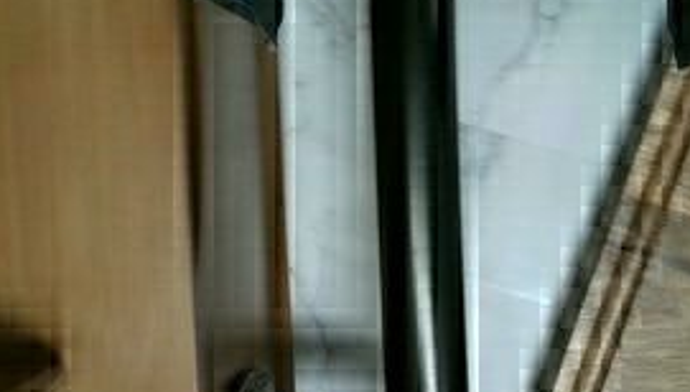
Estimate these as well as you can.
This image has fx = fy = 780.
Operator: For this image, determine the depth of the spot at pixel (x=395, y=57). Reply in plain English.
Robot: Approximately 19.5 centimetres.
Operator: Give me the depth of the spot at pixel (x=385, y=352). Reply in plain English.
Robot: 20.2 centimetres or so.
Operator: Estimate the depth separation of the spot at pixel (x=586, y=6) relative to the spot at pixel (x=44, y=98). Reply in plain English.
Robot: 11.3 centimetres, approximately.
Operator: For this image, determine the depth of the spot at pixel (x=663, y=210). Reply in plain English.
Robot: I'd estimate 25.5 centimetres.
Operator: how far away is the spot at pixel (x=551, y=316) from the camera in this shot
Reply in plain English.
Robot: 27.2 centimetres from the camera.
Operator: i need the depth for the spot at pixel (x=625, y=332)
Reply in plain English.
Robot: Estimated at 25.8 centimetres.
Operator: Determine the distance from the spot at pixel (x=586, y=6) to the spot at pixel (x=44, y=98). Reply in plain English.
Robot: Roughly 18.5 centimetres.
